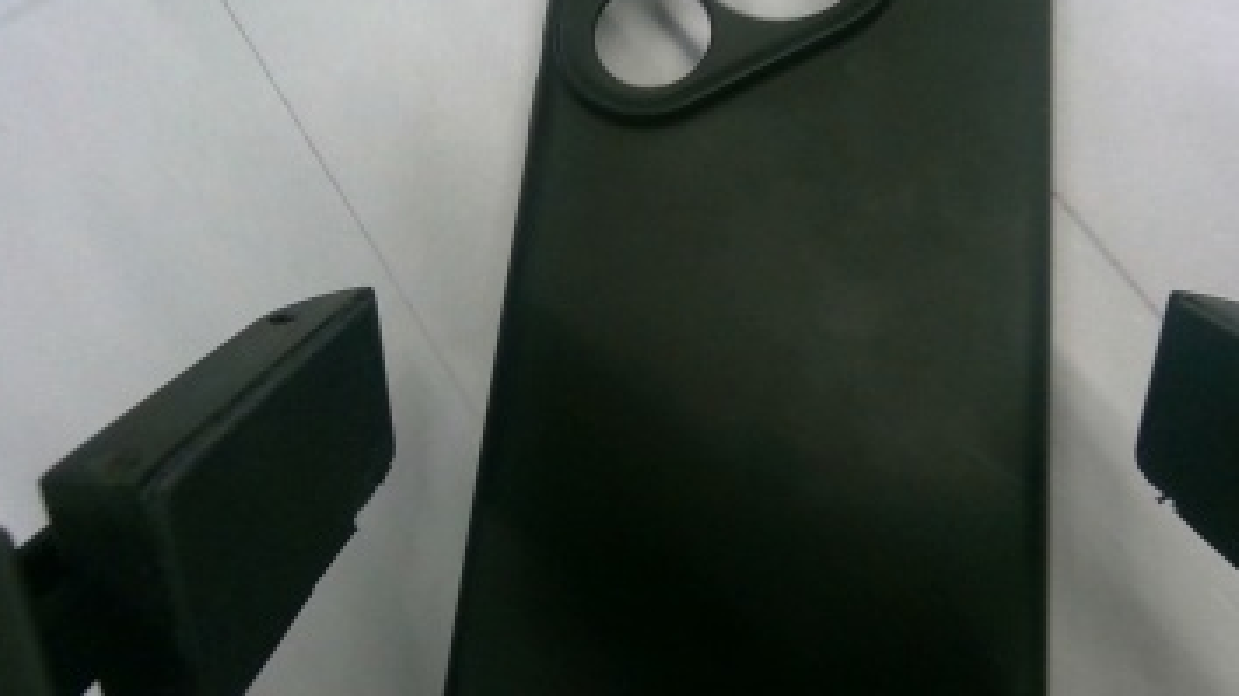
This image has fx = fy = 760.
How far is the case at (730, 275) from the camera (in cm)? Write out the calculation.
Physical size ≈ 7.7 cm
Edge pixels: (507, 275), (1046, 277)
Apparent size = √((1046 - 507)² + (277 - 275)²) = 539 px
Depth = focal length · physical size / apparent size = 760 · 7.7 / 539 = 10.9 cm
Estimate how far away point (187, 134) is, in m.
0.129
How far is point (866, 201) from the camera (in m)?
0.109
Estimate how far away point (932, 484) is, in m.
0.102
